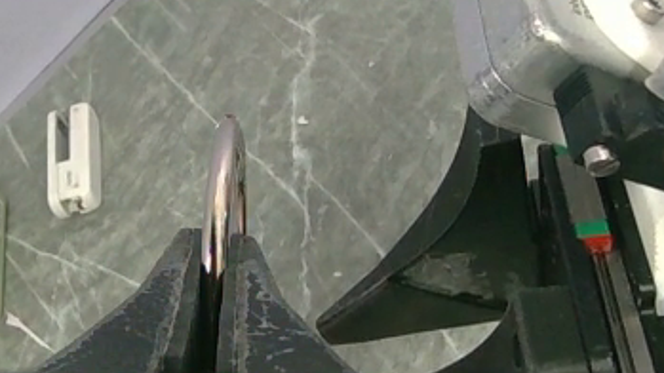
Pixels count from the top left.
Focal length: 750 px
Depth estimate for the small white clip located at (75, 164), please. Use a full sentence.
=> Relative to the camera, the small white clip located at (75, 164) sits at a depth of 606 mm.
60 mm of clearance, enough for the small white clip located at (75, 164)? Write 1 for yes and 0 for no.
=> 1
